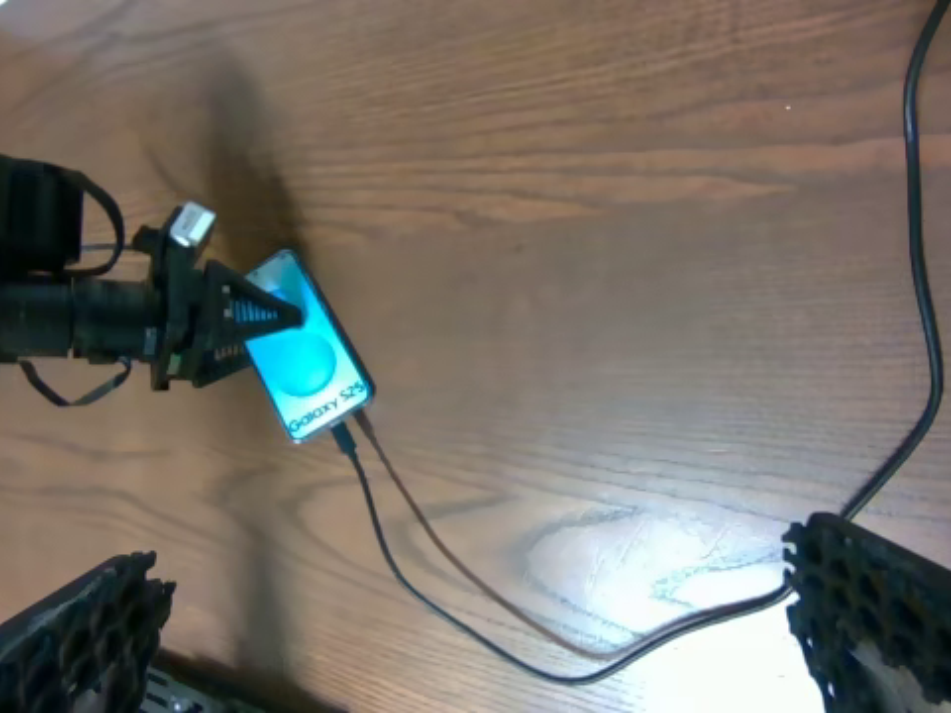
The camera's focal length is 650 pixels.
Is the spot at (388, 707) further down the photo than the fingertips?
Yes.
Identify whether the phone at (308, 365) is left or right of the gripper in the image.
Left.
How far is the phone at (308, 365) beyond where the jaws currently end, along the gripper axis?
Roughly 37cm.
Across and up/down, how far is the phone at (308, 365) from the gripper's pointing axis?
Left: 11cm, then down: 14cm.
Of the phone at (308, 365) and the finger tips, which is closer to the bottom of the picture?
The finger tips.
